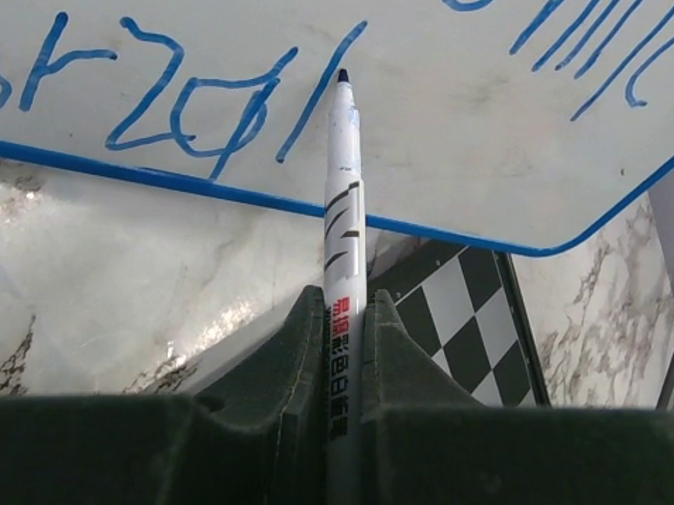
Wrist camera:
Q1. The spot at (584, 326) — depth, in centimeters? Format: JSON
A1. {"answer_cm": 45.9}

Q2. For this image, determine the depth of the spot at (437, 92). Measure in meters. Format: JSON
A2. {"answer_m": 0.164}

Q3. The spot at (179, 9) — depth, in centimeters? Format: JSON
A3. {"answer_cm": 12.5}

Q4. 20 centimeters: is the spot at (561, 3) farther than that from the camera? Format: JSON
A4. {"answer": false}

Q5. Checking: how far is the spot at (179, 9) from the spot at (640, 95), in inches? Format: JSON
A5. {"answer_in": 5.9}

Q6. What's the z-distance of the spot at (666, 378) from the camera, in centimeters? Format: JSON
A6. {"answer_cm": 62.8}

